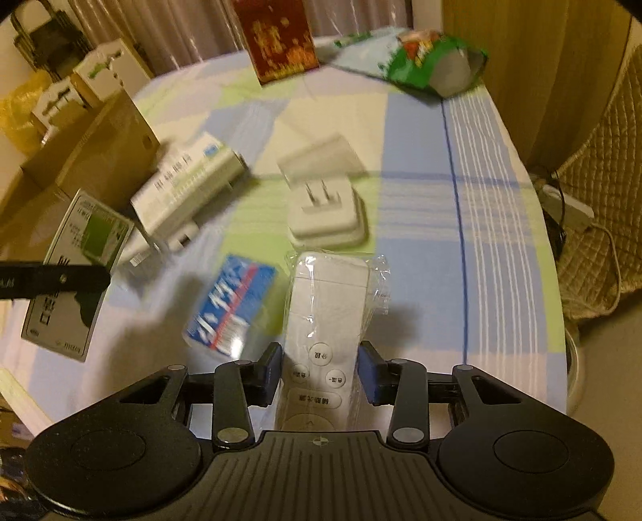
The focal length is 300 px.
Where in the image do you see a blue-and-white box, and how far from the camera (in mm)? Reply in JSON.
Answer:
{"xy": [231, 305], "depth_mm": 212}

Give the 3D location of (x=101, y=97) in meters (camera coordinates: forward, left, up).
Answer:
(0.817, 0.893, 0.736)

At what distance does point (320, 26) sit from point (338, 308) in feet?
5.16

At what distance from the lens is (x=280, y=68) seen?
410 millimetres

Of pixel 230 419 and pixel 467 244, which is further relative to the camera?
pixel 467 244

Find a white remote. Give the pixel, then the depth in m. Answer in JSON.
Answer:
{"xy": [325, 329], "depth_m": 0.132}

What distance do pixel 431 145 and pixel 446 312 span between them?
0.20 meters

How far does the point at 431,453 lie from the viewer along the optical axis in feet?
0.17

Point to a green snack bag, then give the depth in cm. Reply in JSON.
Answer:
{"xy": [433, 64], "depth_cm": 29.0}

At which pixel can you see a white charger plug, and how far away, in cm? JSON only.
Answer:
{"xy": [325, 217], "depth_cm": 24.2}

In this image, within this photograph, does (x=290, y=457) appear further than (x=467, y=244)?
No

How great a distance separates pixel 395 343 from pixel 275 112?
35.2 cm

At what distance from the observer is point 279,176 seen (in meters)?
0.32

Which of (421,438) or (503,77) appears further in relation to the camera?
(503,77)

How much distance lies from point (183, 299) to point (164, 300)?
0.084ft

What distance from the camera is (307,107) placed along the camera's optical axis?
1.221ft

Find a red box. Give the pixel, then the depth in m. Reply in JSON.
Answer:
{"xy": [281, 44], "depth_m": 0.371}

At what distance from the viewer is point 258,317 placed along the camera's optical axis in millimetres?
207

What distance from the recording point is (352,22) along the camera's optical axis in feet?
3.42

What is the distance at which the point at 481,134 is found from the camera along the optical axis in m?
0.29

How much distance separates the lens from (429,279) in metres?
0.23

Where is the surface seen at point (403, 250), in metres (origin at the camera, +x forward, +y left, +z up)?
(0.246, -0.071, 0.023)
